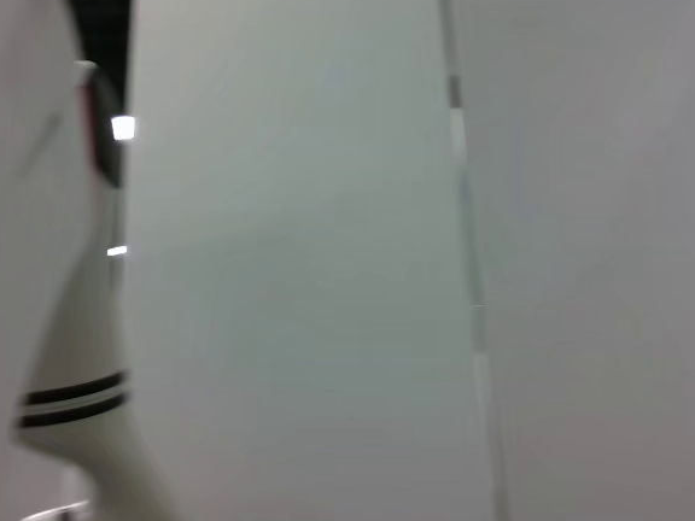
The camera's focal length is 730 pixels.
depth check: the surface at (x=278, y=18) vs the surface at (x=249, y=498), which is farther
Use a full sentence. Answer: In this photo, of the surface at (x=278, y=18) and the surface at (x=249, y=498), the more distant one is the surface at (x=278, y=18).
quick q: the surface at (x=463, y=258) under 140 cm from the cam? Return a boolean. Answer: True
Where along the depth axis is the surface at (x=340, y=487), counting from the camera in centimetres? Use a full sentence. Answer: From the viewpoint of this photo, the surface at (x=340, y=487) is 70.9 cm away.
Find the distance between the surface at (x=676, y=105) and the camera. (in centimetres) Use a full sentence. Answer: The distance from the camera to the surface at (x=676, y=105) is 83.5 cm.
